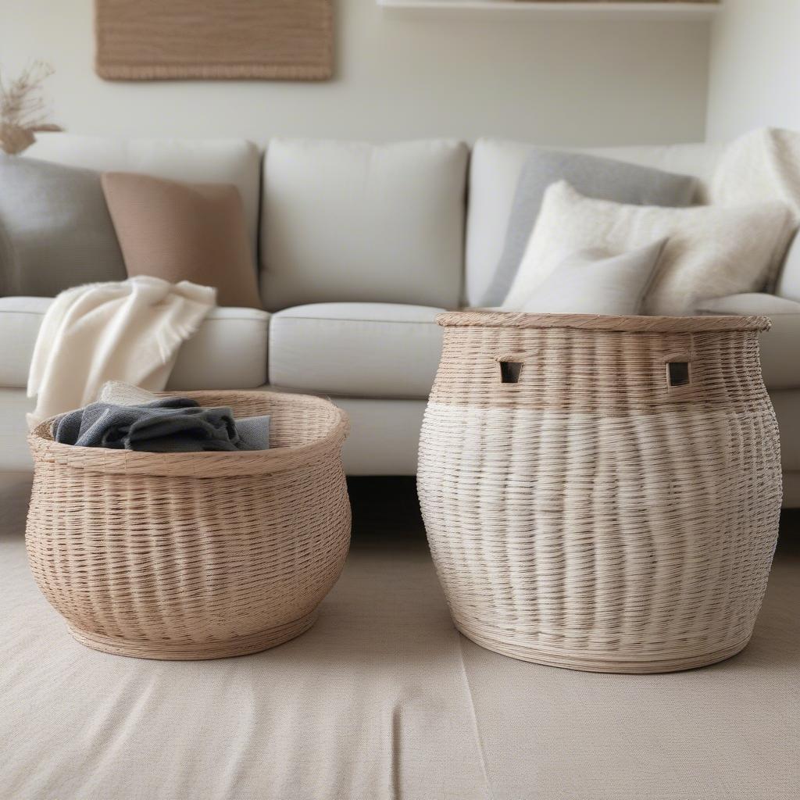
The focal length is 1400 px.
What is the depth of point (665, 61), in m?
3.931
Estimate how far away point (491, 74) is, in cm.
393.5
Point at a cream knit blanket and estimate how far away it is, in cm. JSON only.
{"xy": [111, 340], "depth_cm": 274.2}
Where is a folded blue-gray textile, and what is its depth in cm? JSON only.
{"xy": [162, 428], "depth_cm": 222.7}
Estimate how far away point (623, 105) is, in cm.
394.3
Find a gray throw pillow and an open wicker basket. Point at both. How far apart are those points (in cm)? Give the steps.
Gray throw pillow: at (589, 186), depth: about 326.9 cm
Open wicker basket: at (603, 488), depth: about 212.4 cm
Gap in the image plane: about 64.8 cm
Depth gap = 326.9 - 212.4 = 114.5 cm
Straight-line distance = sqrt(gap in the image plane^2 + depth gap^2) = sqrt(64.8^2 + 114.5^2) = 131.6 cm
